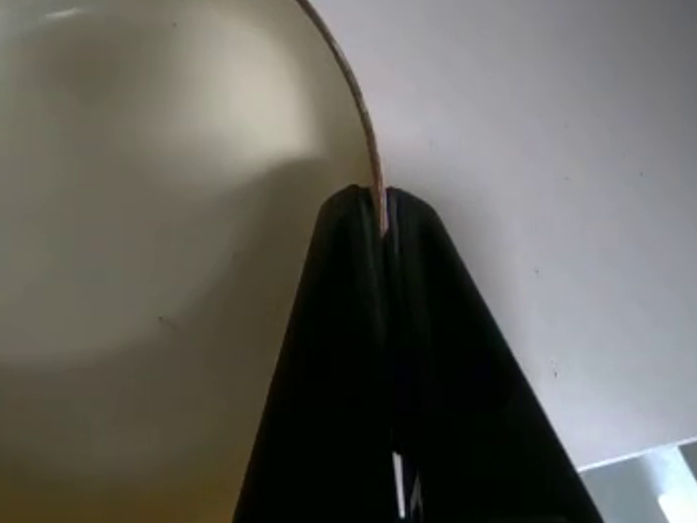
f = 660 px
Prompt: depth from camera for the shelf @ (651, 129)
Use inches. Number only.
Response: 5.7

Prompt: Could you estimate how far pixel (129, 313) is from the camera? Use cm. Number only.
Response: 16.1

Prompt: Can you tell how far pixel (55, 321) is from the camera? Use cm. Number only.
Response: 16.1

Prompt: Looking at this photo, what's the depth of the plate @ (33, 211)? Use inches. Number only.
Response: 6.3

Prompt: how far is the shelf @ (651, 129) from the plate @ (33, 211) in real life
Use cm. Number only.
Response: 14.8

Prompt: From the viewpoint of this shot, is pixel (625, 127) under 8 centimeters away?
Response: Nope.

